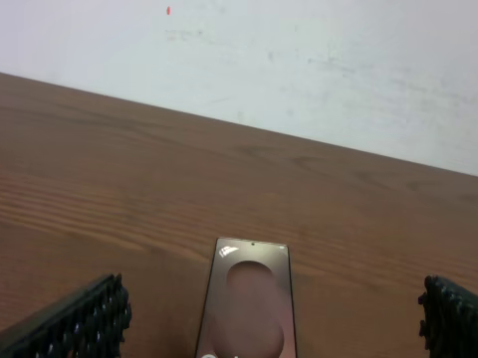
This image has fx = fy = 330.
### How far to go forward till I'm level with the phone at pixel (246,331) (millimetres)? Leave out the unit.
111

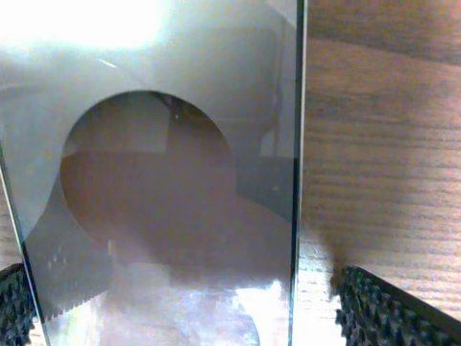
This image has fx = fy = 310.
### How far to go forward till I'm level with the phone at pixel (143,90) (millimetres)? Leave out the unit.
11

